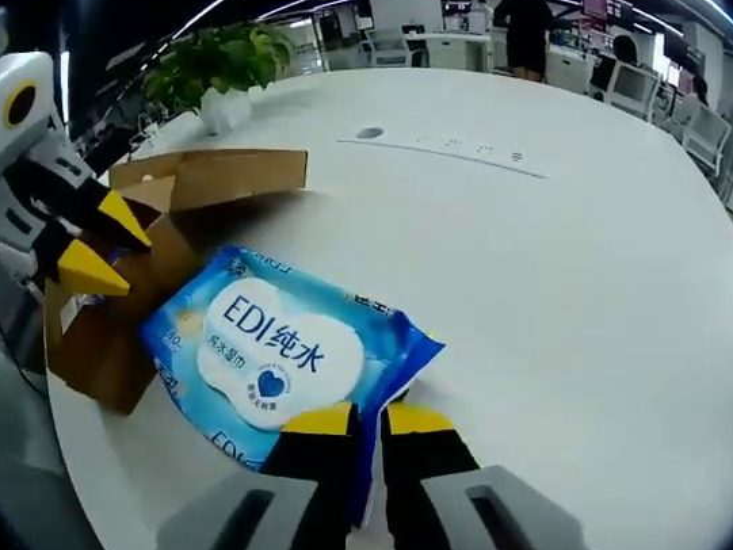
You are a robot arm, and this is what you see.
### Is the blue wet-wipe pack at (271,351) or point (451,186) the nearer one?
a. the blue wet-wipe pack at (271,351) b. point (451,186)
a.

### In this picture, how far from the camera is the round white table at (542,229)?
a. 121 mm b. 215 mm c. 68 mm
b.

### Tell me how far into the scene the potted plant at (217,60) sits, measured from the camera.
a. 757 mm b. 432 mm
b.

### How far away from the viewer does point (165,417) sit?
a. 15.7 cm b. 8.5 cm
a.

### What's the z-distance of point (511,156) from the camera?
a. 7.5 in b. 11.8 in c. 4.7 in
b.

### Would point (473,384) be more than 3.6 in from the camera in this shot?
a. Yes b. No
a.

